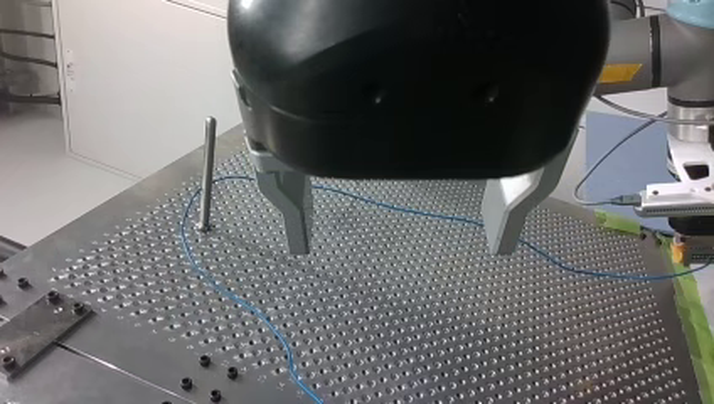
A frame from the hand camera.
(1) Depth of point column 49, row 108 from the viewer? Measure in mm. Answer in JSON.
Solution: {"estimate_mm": 2243}
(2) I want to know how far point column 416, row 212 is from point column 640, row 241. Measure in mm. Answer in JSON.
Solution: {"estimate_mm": 437}
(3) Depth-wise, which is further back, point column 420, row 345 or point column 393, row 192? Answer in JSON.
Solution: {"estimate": "point column 393, row 192"}
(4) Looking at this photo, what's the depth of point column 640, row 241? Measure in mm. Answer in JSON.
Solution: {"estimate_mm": 939}
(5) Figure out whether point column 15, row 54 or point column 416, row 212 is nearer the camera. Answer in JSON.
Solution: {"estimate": "point column 416, row 212"}
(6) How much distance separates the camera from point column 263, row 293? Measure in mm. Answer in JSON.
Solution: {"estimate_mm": 601}
